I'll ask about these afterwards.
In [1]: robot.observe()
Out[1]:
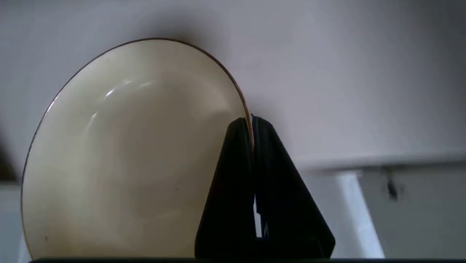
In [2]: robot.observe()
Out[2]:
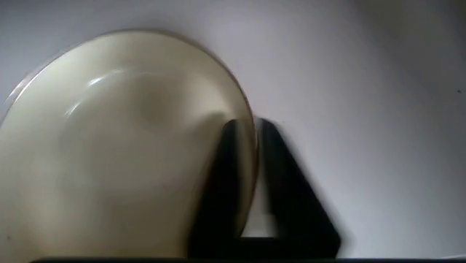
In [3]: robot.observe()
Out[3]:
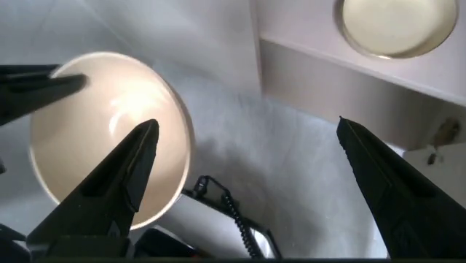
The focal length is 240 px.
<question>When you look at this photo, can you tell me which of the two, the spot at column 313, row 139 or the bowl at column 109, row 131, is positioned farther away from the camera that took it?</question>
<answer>the spot at column 313, row 139</answer>
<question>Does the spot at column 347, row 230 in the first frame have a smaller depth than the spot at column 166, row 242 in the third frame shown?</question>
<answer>yes</answer>
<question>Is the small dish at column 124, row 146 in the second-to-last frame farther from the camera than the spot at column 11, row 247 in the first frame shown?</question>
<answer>no</answer>
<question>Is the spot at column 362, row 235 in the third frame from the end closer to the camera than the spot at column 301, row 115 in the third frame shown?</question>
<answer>yes</answer>
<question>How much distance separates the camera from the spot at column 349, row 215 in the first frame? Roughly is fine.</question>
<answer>0.53 meters</answer>
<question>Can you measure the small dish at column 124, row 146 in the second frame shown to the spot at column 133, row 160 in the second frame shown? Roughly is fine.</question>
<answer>0.01 meters</answer>
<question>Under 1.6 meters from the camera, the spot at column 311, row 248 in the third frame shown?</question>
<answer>yes</answer>
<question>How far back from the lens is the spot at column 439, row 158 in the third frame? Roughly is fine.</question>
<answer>0.45 meters</answer>
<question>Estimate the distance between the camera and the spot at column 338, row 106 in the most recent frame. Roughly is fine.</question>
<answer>0.66 meters</answer>
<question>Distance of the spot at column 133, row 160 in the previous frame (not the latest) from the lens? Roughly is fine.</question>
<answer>0.14 meters</answer>
